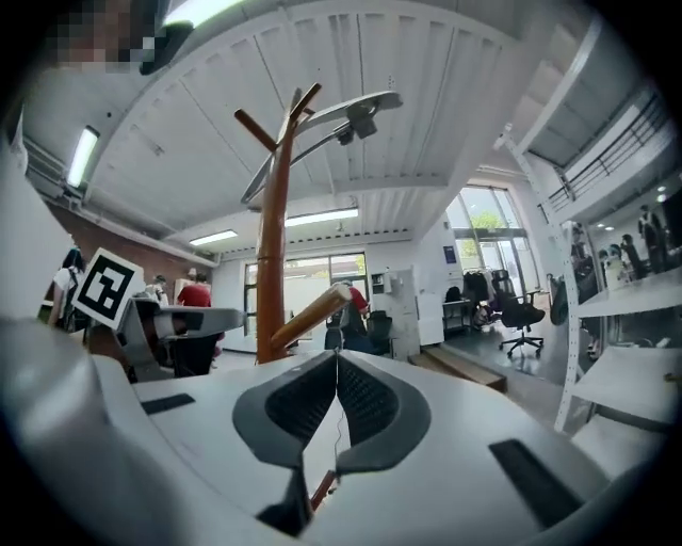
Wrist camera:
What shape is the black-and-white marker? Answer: Square
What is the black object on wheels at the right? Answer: An office chair
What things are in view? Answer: A wooden rack with a hanger on it, gripper jaws, a black-and-white marker, an office chair, shelves, windows, ceiling lights and some people.
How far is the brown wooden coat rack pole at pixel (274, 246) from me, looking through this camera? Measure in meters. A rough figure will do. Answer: 0.2m
